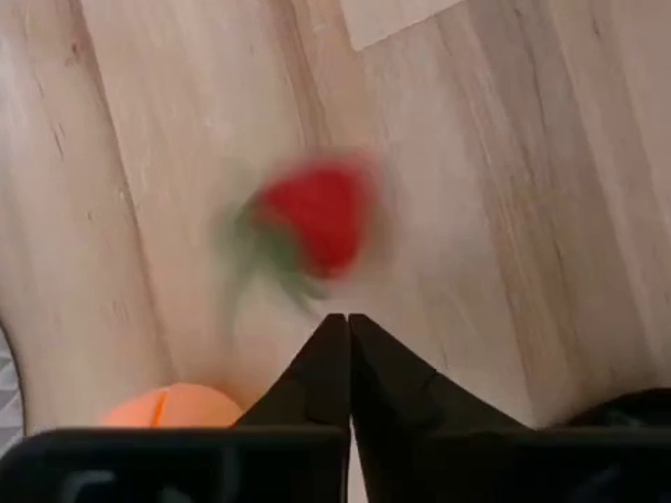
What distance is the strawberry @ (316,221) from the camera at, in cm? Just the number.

13.4

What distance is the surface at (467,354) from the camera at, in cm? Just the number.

12.0

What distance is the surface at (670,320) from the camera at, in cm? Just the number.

10.2

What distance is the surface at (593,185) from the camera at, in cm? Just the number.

10.6

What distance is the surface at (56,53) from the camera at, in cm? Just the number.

17.3

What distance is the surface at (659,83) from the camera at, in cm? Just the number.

10.0

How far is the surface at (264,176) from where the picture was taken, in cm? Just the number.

14.0

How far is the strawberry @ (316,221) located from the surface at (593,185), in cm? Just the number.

7.0

